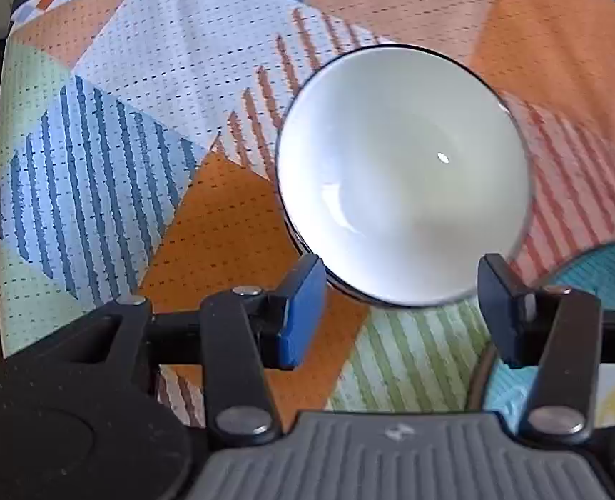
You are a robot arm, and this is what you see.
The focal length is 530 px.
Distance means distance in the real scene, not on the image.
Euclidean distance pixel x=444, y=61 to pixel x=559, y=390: 21 cm
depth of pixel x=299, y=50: 33 cm
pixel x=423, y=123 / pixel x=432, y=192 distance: 3 cm
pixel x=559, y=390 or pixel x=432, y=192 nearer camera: pixel x=559, y=390
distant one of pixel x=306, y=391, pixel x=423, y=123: pixel x=306, y=391
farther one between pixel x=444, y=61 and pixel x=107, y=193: pixel x=107, y=193
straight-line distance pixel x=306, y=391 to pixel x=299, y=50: 21 cm
